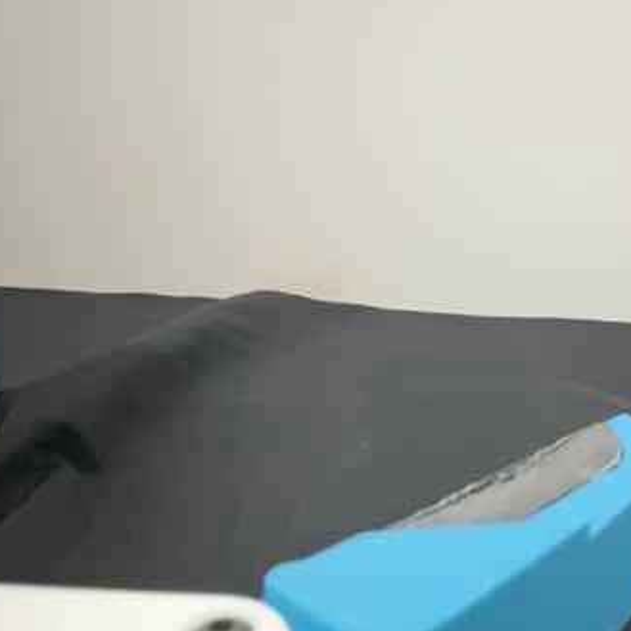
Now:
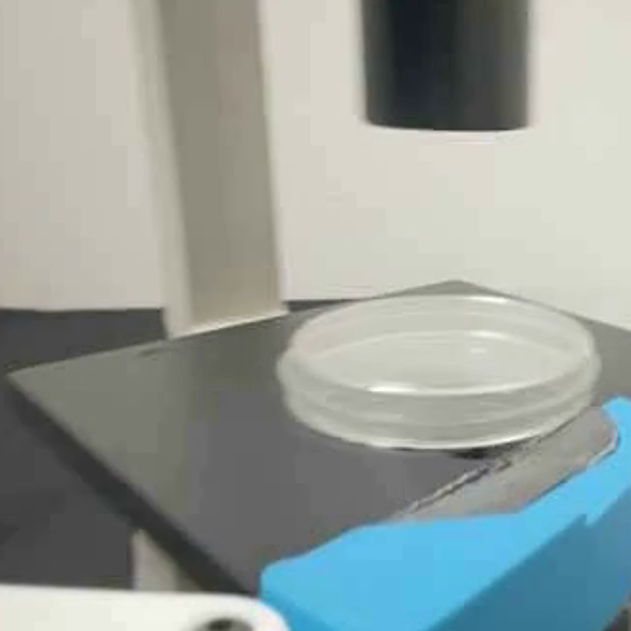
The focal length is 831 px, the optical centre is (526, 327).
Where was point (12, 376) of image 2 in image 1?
hidden
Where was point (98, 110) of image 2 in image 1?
[464, 138]
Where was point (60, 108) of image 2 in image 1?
[432, 134]
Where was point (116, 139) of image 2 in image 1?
[474, 164]
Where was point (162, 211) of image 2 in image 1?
out of view
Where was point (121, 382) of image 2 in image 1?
out of view
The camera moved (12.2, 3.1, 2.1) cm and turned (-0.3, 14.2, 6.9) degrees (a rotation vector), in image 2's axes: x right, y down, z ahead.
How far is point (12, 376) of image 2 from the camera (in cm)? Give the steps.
Same point in image 1: hidden, so can't triangulate
Depth: about 25.2 cm
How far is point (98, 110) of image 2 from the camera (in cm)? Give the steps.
Same point in image 1: (464, 138)
Lens distortion: too large to triangulate
Depth: about 90.1 cm
